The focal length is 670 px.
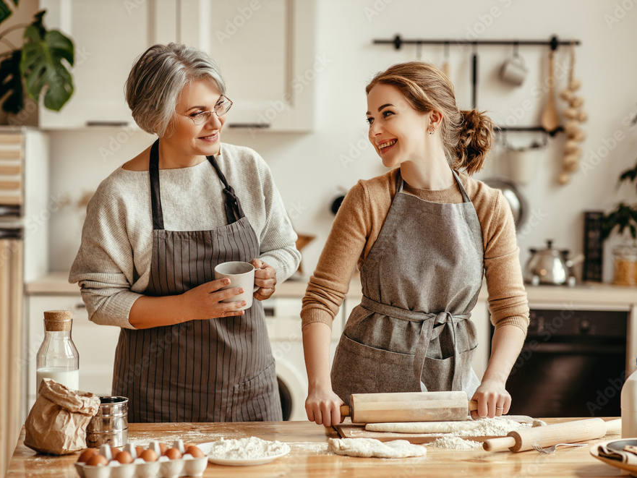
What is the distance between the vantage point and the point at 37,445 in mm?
1096

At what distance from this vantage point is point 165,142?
153cm

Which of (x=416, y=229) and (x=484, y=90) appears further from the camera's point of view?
(x=484, y=90)

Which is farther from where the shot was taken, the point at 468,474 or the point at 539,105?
the point at 539,105

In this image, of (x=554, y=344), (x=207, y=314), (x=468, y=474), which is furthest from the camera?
(x=554, y=344)

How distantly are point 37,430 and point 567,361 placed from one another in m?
2.29

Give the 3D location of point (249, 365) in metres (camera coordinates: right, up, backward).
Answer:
(-0.16, -0.29, -1.56)

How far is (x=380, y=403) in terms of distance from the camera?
121cm

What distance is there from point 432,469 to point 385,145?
0.65 metres

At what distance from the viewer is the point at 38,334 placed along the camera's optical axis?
2.78m

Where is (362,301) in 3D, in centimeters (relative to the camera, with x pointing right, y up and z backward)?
(10, -14, -149)

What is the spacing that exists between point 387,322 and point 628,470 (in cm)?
54

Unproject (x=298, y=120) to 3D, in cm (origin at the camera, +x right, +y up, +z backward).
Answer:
(-9, 52, -295)

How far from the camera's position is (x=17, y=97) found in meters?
3.01

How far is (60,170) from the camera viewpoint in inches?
128

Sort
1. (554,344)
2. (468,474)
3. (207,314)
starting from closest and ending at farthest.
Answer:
(468,474), (207,314), (554,344)

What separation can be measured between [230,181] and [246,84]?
1.47 metres

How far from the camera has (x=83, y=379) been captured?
2777mm

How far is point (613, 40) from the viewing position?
323 centimetres

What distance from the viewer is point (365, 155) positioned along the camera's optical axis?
3.28m

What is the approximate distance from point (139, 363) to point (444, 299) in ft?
2.30

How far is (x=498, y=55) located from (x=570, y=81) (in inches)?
14.4

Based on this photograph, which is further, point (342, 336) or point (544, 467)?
point (342, 336)
